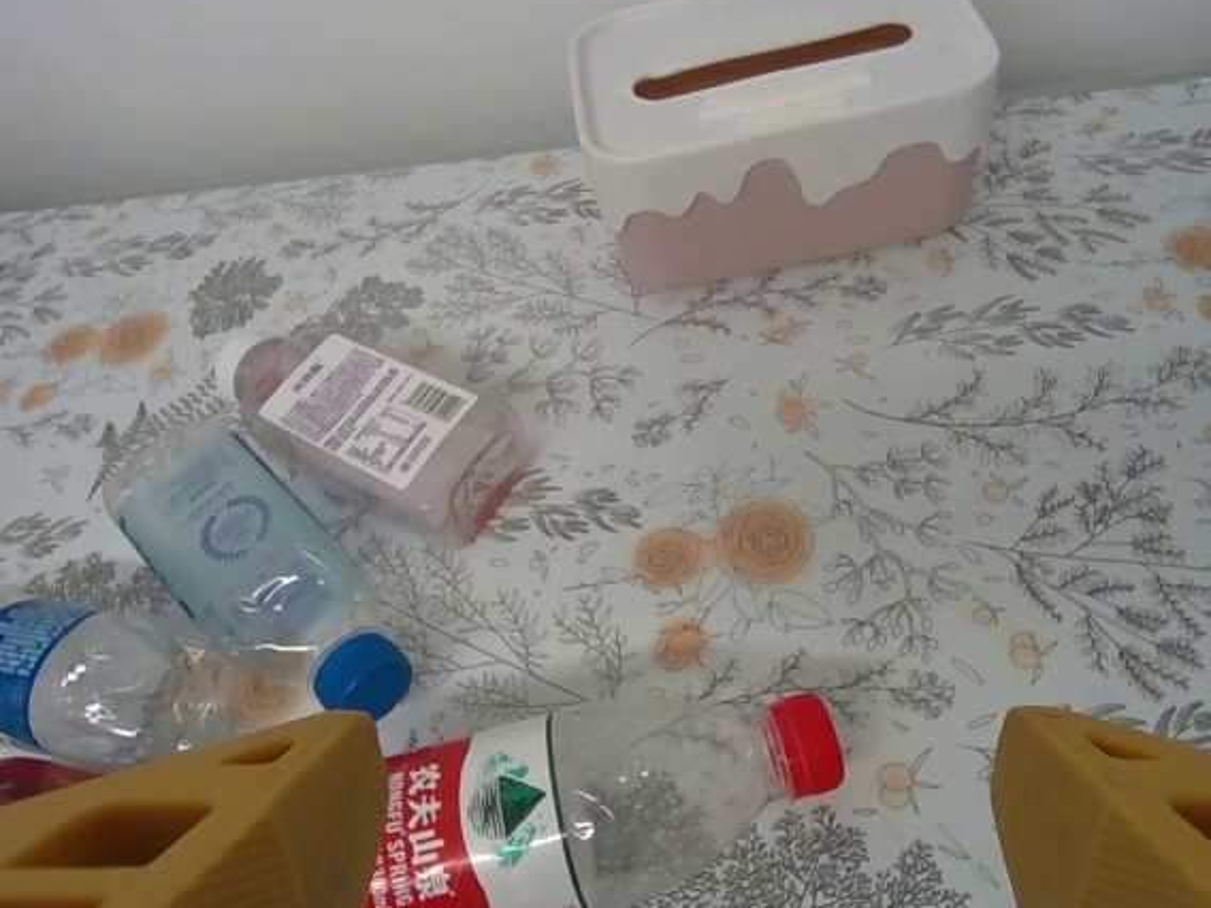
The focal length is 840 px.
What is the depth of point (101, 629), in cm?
31.1
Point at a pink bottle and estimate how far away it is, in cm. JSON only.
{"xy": [414, 446], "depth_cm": 35.0}
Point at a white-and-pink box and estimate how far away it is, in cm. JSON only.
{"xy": [789, 118], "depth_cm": 36.2}
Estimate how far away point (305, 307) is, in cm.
47.2
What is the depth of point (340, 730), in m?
0.085
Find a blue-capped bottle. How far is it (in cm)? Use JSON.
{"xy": [235, 544], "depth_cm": 32.2}
